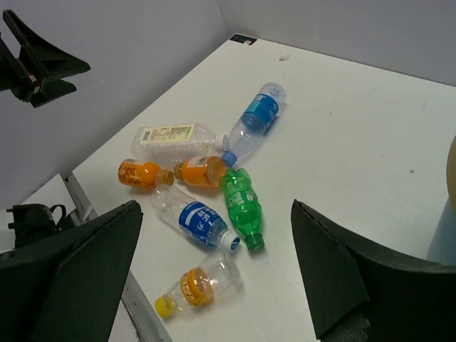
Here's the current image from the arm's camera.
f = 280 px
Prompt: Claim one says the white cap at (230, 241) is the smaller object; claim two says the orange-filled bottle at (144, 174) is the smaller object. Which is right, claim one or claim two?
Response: claim one

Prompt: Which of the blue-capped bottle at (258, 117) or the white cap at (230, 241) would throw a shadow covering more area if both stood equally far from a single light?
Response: the blue-capped bottle

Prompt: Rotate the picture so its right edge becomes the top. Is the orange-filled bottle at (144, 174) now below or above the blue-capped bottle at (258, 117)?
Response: below

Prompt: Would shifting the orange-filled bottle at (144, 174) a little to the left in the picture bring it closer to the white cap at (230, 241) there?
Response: no

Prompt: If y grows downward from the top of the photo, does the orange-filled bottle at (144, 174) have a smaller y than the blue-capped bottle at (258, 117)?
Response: no

